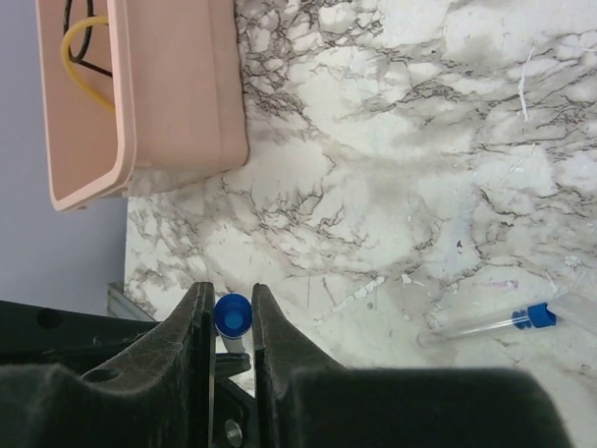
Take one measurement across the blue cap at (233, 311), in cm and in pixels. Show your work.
True span ≈ 1.5 cm
Edges: (233, 293), (233, 338)
Apparent span = 338 - 293 = 45 px
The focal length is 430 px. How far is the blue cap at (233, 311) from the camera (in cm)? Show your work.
Depth = focal length × true span / apparent span = 430 × 1.5 / 45 = 14.3 cm
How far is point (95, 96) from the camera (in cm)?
51.2
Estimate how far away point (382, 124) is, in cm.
31.4
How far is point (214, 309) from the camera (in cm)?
13.2
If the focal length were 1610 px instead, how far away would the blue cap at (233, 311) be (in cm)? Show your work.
Depth = focal length × true span / apparent span = 1610 × 1.5 / 45 = 53.7 cm
